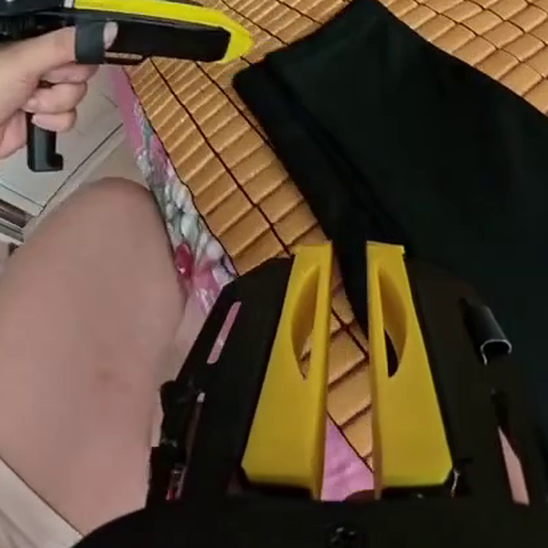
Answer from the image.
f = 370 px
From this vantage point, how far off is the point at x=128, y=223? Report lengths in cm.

34.0 centimetres

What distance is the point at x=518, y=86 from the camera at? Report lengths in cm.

20.2 centimetres

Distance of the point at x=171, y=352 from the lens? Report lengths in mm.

325 millimetres

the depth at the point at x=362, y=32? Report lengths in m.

0.251 metres

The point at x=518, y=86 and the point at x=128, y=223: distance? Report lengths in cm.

34.5 centimetres

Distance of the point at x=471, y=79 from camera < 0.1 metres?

no

